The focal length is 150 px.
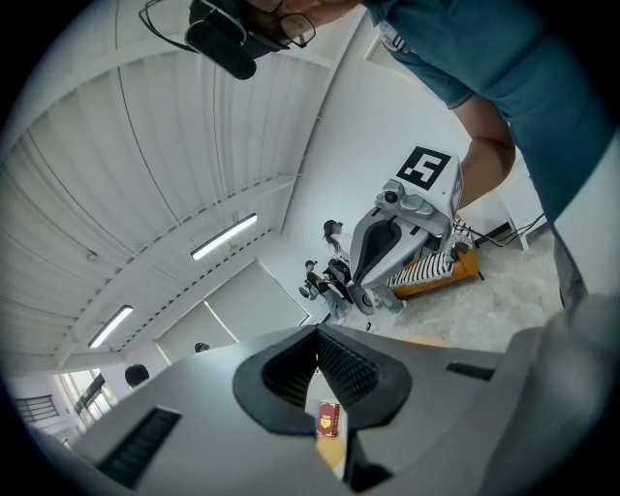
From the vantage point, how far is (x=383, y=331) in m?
1.701

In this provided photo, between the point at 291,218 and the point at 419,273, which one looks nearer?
the point at 419,273

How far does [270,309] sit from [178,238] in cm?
261.7

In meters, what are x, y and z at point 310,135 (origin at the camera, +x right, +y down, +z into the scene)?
(-0.019, -1.817, 1.941)

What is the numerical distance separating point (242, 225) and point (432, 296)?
278.7cm

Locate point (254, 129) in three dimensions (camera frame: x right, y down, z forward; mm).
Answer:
(-666, -1416, 1347)

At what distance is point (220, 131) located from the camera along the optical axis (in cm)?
108.3

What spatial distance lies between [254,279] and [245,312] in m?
0.857

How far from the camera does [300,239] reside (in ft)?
12.362

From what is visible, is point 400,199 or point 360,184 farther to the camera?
point 360,184

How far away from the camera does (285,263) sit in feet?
12.962

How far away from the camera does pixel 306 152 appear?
85.70 inches

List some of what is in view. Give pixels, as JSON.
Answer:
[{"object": "book", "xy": [329, 419]}]

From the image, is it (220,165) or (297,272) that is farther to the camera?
(297,272)

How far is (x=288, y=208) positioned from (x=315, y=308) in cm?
264.9

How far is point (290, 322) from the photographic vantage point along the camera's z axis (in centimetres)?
350.8

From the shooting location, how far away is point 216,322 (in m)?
2.936

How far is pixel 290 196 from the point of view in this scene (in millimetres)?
2892
